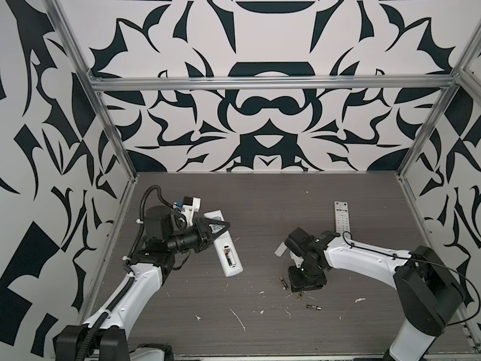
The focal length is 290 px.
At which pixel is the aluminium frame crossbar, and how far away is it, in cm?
(96, 83), 93.9 cm
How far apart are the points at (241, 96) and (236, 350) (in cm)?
81.8
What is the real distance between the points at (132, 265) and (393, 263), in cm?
50.7
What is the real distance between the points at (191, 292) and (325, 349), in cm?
42.9
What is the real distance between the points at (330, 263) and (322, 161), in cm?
67.2
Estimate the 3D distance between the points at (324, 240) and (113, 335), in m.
0.457
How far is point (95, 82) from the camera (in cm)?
93.7
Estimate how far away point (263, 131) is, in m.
1.112
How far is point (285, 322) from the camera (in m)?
0.846
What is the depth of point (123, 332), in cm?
43.2
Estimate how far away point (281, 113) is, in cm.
106.8
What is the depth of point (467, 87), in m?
0.867
